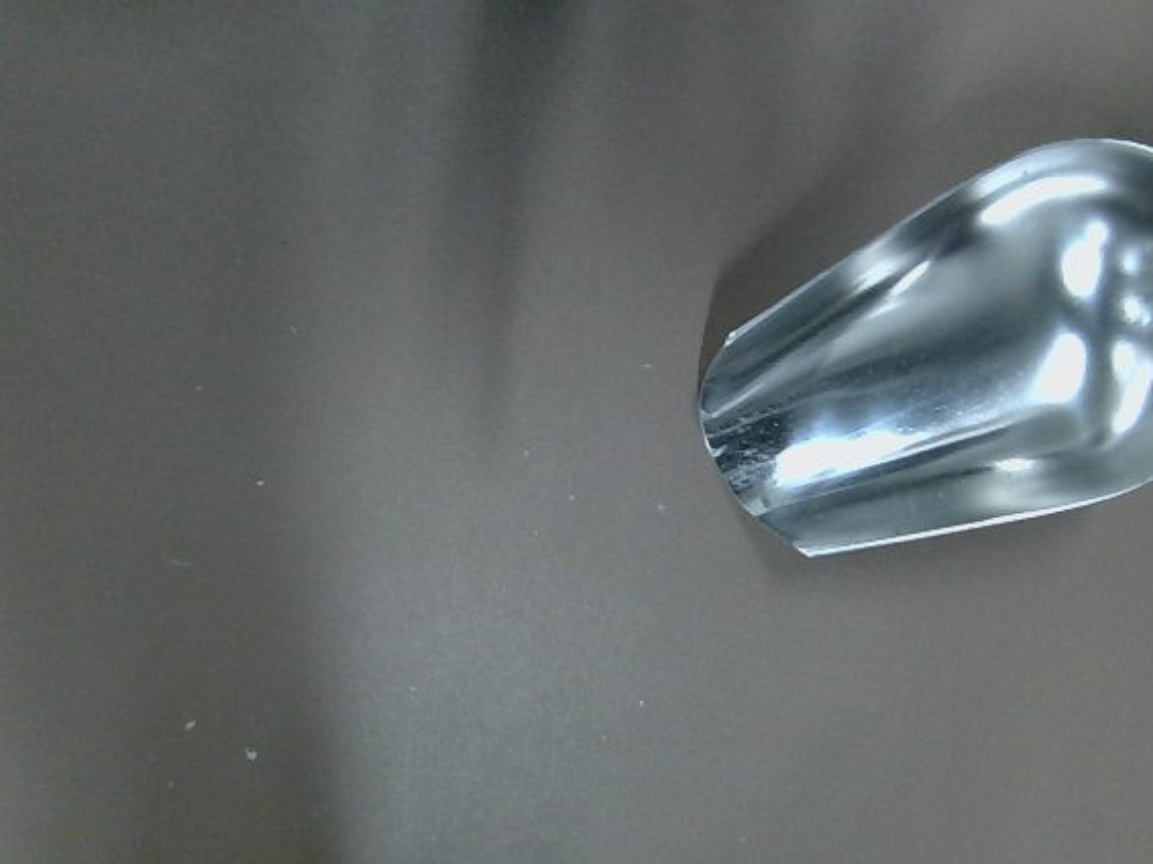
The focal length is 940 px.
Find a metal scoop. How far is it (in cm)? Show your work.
Location: (1015, 357)
Edge pixels: (927, 209), (1109, 496)
Span in pixels = √((1109 − 927)² + (496 − 209)²) = 340 px
Real span ≈ 9.7 cm
Distance = focal length × real span ÷ span in pixels = 940 × 9.7 ÷ 340 = 26.8 cm
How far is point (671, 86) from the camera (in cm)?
25.9
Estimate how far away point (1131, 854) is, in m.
0.334
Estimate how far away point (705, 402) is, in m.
0.273
